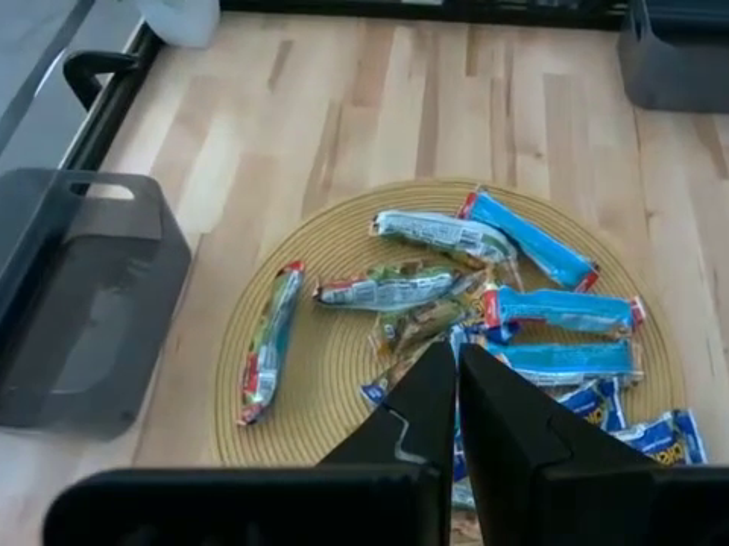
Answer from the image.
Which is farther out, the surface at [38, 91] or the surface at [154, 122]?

the surface at [38, 91]

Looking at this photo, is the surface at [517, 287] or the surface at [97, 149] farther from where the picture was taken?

the surface at [97, 149]

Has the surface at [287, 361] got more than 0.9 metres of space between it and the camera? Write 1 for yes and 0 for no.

0

